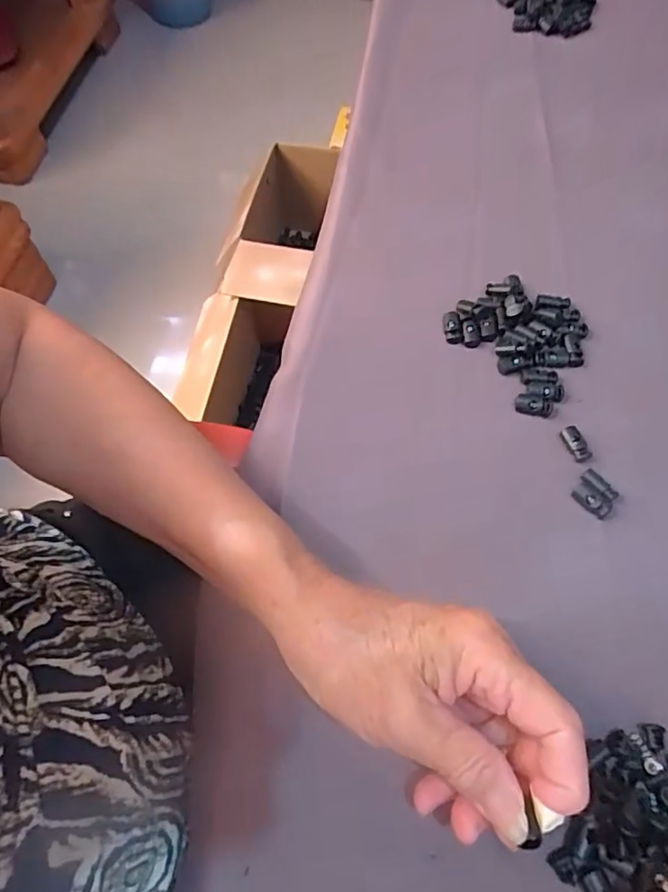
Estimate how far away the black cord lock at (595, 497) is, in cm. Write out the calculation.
Edges: (578, 479), (613, 509)
Physical size ≈ 2.5 cm
Size in the image = √((613 - 578)² + (509 - 479)²) = 46 px
Focal length ≈ 570 px
Distance = focal length · physical size / size in the image = 570 · 2.5 / 46 = 31.0 cm
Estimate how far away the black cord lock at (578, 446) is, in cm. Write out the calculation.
Edges: (565, 427), (587, 462)
Physical size ≈ 2.4 cm
Size in the image = √((587 - 565)² + (462 - 427)²) = 41 px
Distance = focal length · physical size / size in the image = 570 · 2.4 / 41 = 33.4 cm
